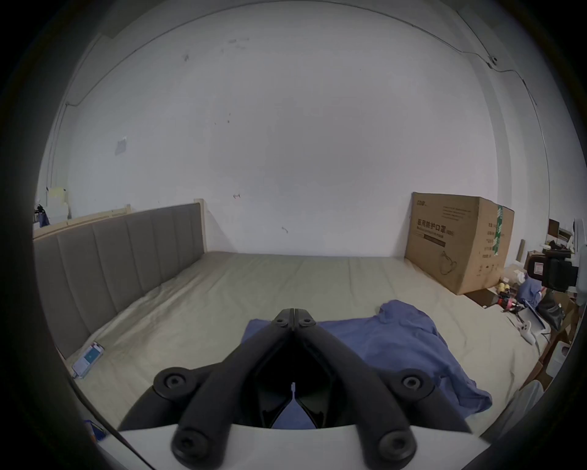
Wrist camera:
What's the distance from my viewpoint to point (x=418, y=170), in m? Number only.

1.016

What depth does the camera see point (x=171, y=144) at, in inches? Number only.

40.3

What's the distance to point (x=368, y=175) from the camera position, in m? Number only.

1.052

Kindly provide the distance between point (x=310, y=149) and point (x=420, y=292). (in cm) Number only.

103.4

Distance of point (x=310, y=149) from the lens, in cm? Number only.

102.7

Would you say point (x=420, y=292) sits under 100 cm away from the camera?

yes

